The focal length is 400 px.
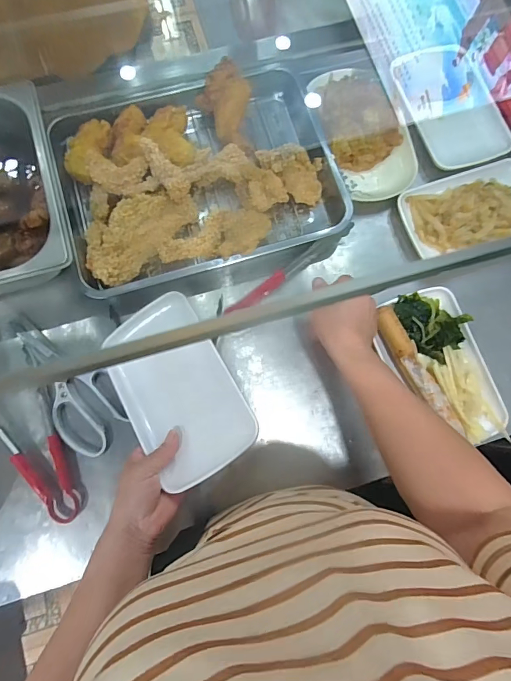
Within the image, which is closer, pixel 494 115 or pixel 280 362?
pixel 280 362

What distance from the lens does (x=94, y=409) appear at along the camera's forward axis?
0.531m

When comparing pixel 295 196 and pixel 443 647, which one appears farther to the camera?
pixel 295 196

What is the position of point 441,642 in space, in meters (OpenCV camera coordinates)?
(0.083, 0.135, 0.181)

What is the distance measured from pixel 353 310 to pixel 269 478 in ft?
0.823

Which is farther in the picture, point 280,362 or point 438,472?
point 280,362

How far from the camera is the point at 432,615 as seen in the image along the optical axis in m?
0.193

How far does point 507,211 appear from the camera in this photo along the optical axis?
0.580m

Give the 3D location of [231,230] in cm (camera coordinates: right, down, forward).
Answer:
(-3.3, -15.1, 55.5)

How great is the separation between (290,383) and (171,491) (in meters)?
0.215

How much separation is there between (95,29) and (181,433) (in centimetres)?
67.6

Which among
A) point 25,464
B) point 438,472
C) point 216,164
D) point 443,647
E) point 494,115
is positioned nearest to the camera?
point 443,647

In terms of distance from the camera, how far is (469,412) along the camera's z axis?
0.524 m

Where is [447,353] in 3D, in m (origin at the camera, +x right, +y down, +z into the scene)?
(0.258, 0.018, 0.542)

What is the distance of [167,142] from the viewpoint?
572 millimetres

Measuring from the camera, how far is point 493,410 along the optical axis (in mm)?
536

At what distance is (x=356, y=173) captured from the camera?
61.4cm

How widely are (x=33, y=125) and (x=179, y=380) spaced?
14.87 inches

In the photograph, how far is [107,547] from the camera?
1.341ft

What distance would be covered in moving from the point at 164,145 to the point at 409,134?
37.4 centimetres

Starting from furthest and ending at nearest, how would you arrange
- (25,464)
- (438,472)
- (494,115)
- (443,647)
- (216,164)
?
(494,115) > (216,164) > (25,464) > (438,472) > (443,647)

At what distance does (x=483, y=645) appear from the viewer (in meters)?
0.178

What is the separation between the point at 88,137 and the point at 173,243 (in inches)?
8.07
